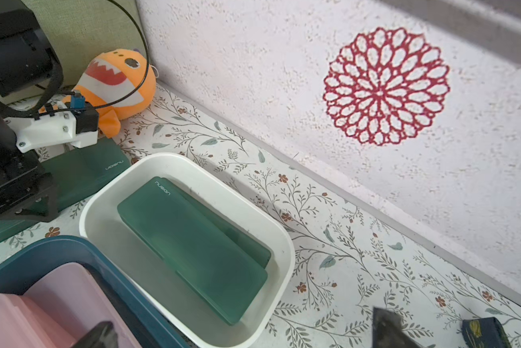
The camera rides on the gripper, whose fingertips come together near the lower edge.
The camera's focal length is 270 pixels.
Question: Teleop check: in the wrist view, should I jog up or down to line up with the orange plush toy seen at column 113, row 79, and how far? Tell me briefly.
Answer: Shift 38 mm up to line up.

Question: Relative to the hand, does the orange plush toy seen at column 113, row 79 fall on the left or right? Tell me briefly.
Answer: Looks like left.

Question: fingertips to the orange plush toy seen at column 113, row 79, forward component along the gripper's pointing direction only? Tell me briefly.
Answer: 390 mm along the approach axis.

